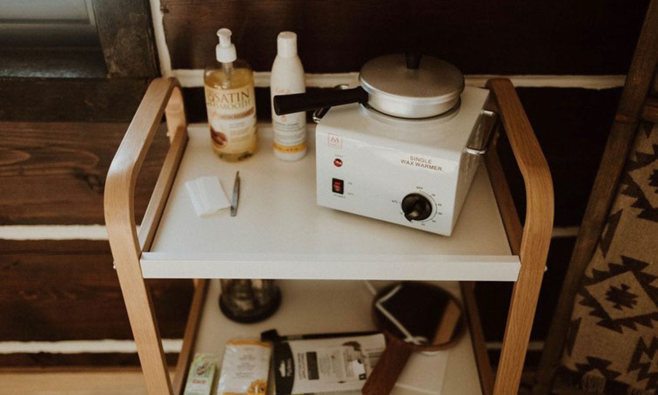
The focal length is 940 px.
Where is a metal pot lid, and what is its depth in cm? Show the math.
Location: (411, 79)
Opposite edges: (360, 75), (463, 84)
Size in pixels = sqrt((463 - 360)^2 + (84 - 75)^2) = 103 px
Physical size ≈ 14.7 cm
Depth = focal length * physical size / size in pixels = 940 * 14.7 / 103 = 134.2 cm
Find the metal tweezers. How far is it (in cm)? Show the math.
Location: (235, 194)
Opposite edges: (233, 216), (238, 171)
Size in pixels = sqrt((238 - 233)^2 + (216 - 171)^2) = 45 px
Physical size ≈ 6.8 cm
Depth = focal length * physical size / size in pixels = 940 * 6.8 / 45 = 142.0 cm
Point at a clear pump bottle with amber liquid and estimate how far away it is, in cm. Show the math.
Location: (231, 102)
Opposite edges: (223, 29), (236, 160)
Size in pixels = sqrt((236 - 223)^2 + (160 - 29)^2) = 132 px
Physical size ≈ 20.3 cm
Depth = focal length * physical size / size in pixels = 940 * 20.3 / 132 = 144.6 cm
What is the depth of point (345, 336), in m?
1.630
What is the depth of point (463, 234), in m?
1.348
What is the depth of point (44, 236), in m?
1.734
